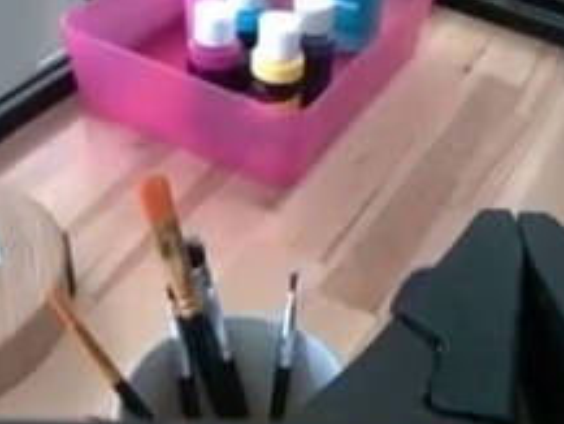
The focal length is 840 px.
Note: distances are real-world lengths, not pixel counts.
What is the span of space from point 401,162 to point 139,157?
0.178 meters

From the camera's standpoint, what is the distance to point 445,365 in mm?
67

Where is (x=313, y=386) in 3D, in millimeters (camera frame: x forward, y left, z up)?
(336, -14, -66)

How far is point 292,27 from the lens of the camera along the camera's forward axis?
534 millimetres

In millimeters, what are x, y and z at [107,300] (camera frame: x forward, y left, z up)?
(489, 91, -46)

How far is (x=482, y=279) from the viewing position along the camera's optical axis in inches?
3.24

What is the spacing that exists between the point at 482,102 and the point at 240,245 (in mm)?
250

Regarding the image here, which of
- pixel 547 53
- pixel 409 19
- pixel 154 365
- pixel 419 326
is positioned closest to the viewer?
pixel 419 326

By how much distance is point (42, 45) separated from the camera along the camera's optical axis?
360mm

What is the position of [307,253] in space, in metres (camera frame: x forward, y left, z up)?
(0.523, -0.018, -0.025)

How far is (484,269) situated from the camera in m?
0.085

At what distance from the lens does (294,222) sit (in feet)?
1.781

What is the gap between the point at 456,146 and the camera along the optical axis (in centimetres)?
61.1

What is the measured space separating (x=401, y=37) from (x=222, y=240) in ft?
0.775

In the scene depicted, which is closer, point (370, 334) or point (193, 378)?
point (193, 378)

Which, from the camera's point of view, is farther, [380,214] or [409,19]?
[409,19]

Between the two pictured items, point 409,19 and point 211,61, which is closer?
point 211,61

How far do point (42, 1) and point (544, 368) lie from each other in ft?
1.013

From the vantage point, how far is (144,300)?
1.610ft

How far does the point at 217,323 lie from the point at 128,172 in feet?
0.846

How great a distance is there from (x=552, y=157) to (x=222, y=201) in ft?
0.809

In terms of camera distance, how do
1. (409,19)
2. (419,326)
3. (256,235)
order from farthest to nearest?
(409,19), (256,235), (419,326)

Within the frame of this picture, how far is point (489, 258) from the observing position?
8.8 cm
